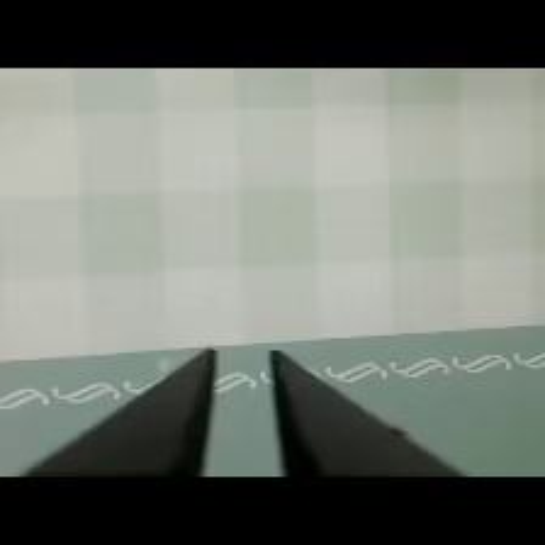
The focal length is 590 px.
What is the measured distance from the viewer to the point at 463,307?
31.1 cm

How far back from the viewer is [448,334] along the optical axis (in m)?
0.31

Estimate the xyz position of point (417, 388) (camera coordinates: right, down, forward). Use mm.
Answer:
(87, 56, 311)

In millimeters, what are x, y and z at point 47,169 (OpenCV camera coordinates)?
(-100, -55, 283)

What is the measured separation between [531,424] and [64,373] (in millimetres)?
250

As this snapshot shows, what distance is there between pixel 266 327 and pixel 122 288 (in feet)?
0.25

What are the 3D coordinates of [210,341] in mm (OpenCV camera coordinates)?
(-22, 30, 297)

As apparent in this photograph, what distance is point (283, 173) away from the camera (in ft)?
0.97

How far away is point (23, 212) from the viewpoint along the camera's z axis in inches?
11.16

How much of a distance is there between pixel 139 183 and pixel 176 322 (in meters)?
0.07

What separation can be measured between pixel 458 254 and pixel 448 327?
3.9 centimetres

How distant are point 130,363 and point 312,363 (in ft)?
0.31

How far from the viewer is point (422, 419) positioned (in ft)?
1.02

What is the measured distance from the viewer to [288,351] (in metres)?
0.30

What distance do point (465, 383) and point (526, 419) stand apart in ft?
0.14

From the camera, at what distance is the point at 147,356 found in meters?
0.29

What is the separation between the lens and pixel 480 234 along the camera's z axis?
309mm

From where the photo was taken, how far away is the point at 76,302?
0.948 feet
